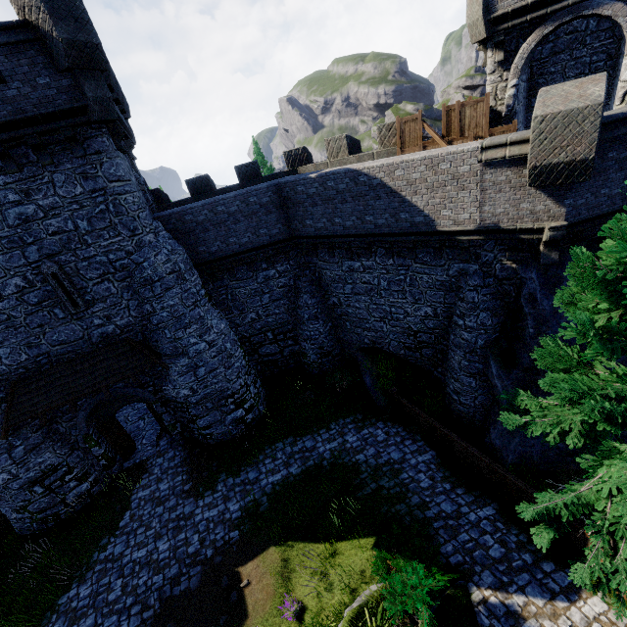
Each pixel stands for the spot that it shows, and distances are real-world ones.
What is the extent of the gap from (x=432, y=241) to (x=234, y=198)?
878 cm

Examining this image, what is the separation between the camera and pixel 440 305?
13398 millimetres

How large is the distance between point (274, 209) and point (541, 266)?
35.5ft

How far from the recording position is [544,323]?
10.6 metres

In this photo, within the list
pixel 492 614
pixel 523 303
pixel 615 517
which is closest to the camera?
pixel 615 517

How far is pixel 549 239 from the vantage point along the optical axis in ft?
30.9

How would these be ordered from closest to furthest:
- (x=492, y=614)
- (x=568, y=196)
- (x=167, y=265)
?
1. (x=492, y=614)
2. (x=568, y=196)
3. (x=167, y=265)

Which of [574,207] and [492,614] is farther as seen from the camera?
[574,207]

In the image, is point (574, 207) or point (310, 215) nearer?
point (574, 207)

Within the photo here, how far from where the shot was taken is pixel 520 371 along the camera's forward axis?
11406 mm

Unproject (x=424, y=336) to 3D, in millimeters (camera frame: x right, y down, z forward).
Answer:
(5229, 1083, 14742)

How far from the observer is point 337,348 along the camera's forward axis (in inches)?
706

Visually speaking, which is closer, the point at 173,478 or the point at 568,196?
the point at 568,196

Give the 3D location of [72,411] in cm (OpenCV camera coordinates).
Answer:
(-957, 392, 1248)

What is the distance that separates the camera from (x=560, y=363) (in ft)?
22.9

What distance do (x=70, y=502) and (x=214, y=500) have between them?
22.3 feet

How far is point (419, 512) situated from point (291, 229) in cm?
1252

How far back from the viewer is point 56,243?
11.3 metres

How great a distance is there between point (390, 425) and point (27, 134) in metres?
16.9

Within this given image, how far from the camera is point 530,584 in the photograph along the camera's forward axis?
301 inches

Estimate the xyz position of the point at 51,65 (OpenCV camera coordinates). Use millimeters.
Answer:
(-7778, -7371, 9305)

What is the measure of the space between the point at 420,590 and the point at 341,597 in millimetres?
2797

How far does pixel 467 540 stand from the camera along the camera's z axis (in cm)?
888
